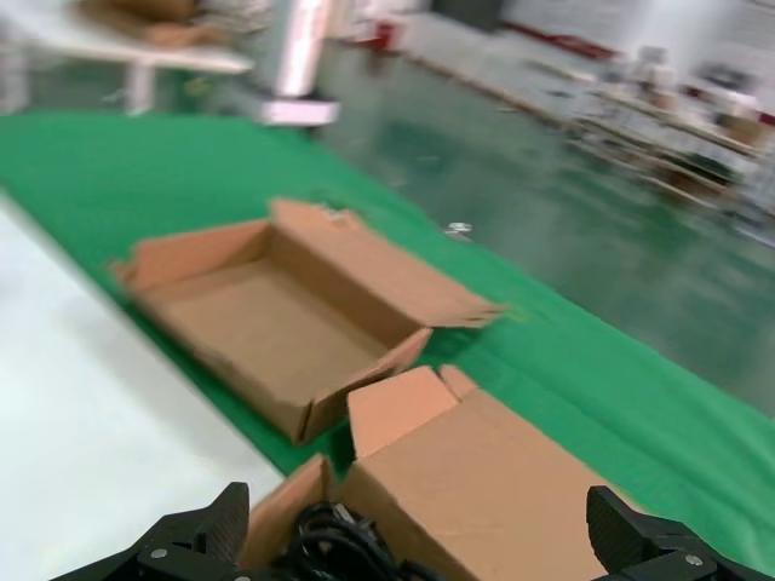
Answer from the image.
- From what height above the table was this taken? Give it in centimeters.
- 31.9cm
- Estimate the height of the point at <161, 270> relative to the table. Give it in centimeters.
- 2.3cm
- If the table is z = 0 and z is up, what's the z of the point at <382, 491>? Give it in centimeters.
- 4.4cm
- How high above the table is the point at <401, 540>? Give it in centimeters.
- 2.9cm
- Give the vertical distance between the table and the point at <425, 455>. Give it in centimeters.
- 3.2cm
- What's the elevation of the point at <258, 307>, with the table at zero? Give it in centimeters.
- 0.0cm
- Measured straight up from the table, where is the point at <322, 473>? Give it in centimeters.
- 4.0cm
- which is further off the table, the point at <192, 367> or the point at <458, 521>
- the point at <458, 521>
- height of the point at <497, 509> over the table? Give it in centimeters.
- 2.9cm
